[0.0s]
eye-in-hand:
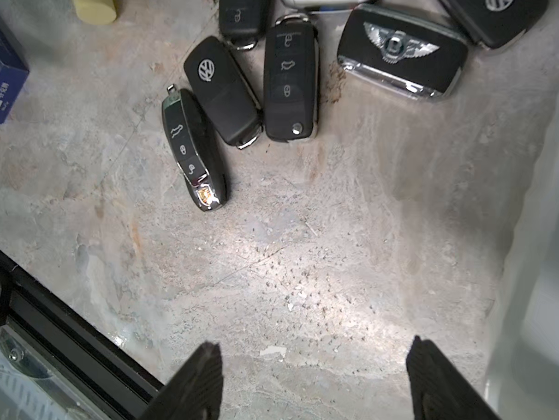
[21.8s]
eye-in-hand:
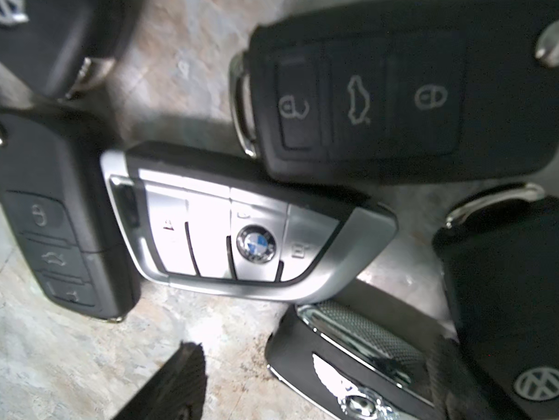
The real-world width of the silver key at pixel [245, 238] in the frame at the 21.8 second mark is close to 0.037 metres.
